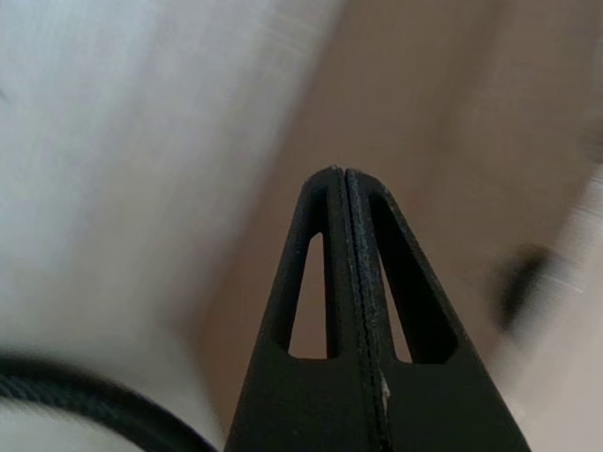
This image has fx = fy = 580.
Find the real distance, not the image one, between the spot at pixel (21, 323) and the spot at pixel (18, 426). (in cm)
Approx. 7.2 cm.

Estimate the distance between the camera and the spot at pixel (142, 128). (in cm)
Approx. 24.6 cm.

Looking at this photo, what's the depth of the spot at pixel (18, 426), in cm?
Approx. 29.8 cm.

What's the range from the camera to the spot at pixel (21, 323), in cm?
Approx. 26.3 cm.

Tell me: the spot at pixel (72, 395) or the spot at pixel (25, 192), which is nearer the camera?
The spot at pixel (25, 192).

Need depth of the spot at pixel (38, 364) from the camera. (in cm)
Approx. 27.8 cm.

